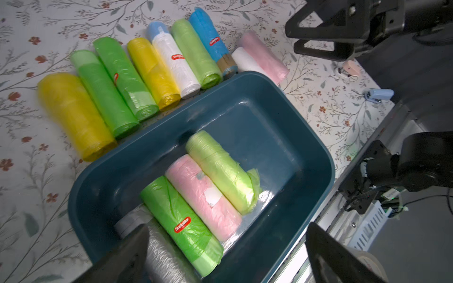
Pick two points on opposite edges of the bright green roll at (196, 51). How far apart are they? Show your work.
Physical size ≈ 4.5 cm
Opposite edges: (185, 58), (204, 48)
Size in the image = √((204 - 185)² + (58 - 48)²) = 21 px
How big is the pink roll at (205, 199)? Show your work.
Physical size ≈ 12.9 cm
Opposite edges: (174, 162), (234, 233)
Size in the image = √((234 - 174)² + (233 - 162)²) = 93 px
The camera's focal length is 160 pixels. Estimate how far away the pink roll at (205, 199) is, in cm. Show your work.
Distance from the camera = focal length · physical size / size in the image = 160 · 12.9 / 93 = 22.2 cm
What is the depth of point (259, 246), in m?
0.256
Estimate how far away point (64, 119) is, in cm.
22.5
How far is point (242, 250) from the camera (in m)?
0.264
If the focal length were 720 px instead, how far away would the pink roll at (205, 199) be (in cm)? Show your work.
Distance from the camera = focal length · physical size / size in the image = 720 · 12.9 / 93 = 99.9 cm
